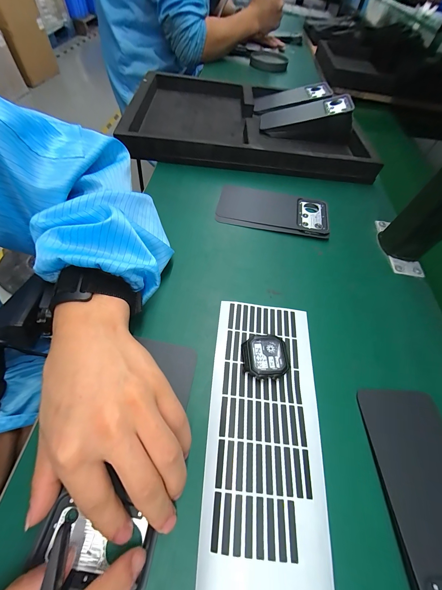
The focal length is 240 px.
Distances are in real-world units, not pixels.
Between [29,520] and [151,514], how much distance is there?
76mm

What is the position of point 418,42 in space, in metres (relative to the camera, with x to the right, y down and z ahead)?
(0.495, -0.635, 0.593)

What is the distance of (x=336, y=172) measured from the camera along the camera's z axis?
1.264ft

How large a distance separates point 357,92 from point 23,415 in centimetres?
89.9

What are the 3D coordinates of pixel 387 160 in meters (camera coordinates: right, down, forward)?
(0.511, -0.410, 0.723)

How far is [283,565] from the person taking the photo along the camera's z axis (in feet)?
0.483

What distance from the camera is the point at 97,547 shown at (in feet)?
0.499

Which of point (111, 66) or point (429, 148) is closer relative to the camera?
point (429, 148)

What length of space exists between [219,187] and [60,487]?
0.387 metres

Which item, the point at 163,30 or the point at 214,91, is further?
the point at 163,30

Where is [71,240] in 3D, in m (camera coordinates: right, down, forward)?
(-0.126, -0.046, 0.198)

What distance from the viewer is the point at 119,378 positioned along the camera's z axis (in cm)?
15.4

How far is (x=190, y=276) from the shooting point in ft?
0.899

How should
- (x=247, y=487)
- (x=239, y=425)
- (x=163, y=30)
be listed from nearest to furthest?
(x=247, y=487) → (x=239, y=425) → (x=163, y=30)

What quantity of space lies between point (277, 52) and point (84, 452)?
3.594ft

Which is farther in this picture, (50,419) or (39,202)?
(39,202)

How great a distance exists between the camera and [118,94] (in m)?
0.803

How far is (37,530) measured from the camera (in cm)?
15.3

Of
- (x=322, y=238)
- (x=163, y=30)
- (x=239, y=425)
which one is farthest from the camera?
(x=163, y=30)

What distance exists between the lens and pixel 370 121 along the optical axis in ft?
1.998

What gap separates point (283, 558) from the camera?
14.9cm

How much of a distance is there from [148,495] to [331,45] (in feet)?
3.533

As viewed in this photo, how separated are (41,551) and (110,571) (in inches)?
1.96
